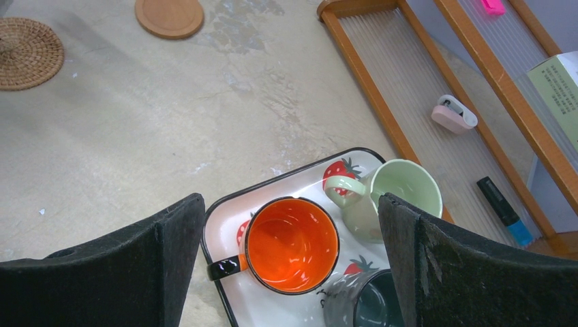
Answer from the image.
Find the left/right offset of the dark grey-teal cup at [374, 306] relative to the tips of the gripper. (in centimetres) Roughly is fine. right by 10
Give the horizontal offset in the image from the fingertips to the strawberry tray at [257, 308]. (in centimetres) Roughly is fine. left by 4
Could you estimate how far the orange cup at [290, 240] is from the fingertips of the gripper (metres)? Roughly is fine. 0.20
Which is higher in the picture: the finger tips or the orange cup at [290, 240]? The finger tips.
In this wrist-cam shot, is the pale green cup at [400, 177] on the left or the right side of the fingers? right
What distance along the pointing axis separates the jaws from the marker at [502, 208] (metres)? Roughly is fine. 0.14
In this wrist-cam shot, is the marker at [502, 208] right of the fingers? Yep.
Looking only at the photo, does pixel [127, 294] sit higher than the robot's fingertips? Nope.
